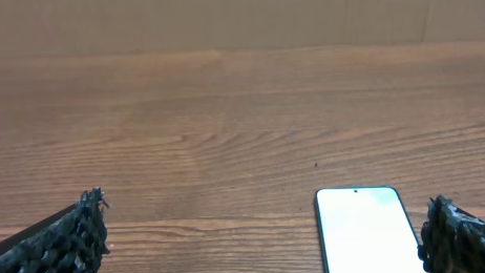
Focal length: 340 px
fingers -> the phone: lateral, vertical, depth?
80 millimeters right, 147 millimeters down and 121 millimeters forward to reach the phone.
